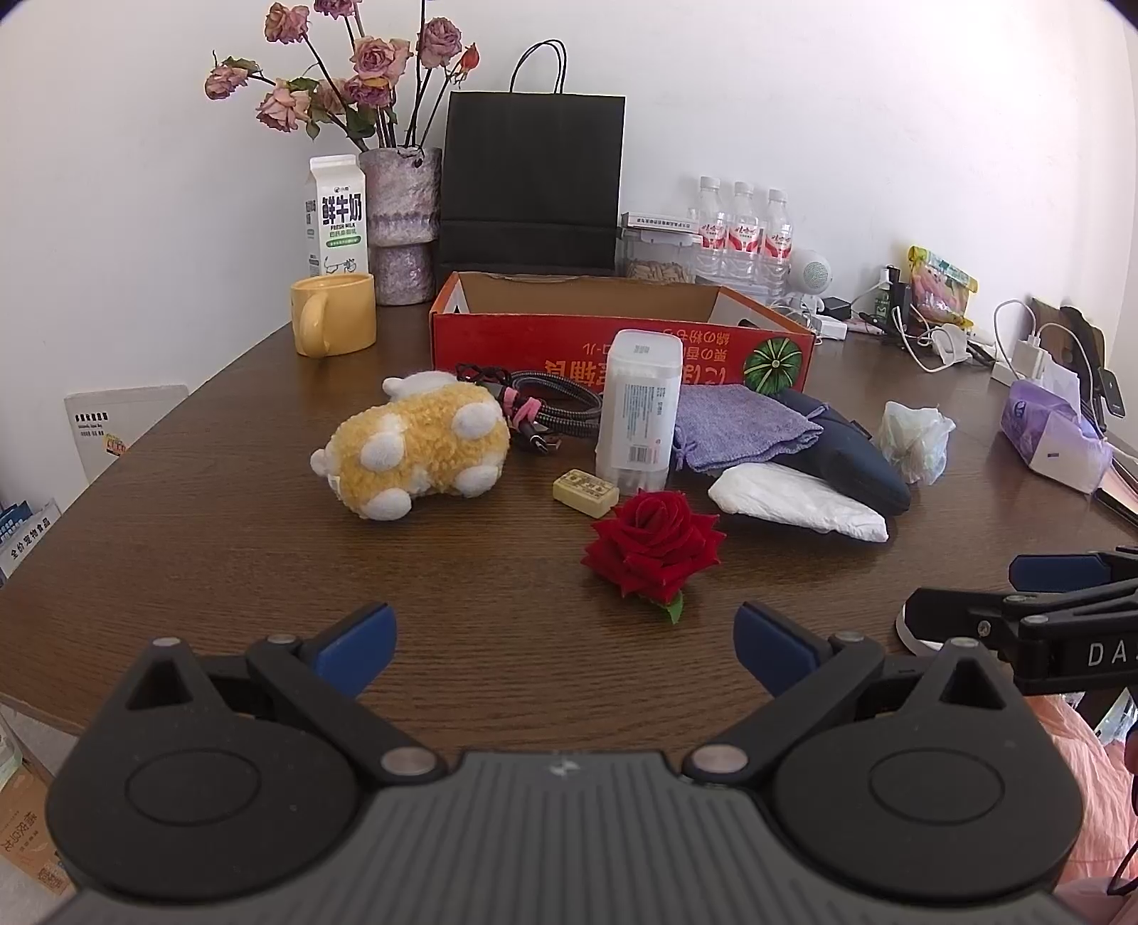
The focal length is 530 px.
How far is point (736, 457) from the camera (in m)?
0.305
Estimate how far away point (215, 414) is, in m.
0.382
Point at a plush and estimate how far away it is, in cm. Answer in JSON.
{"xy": [415, 451], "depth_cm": 26.0}
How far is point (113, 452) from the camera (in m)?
0.897
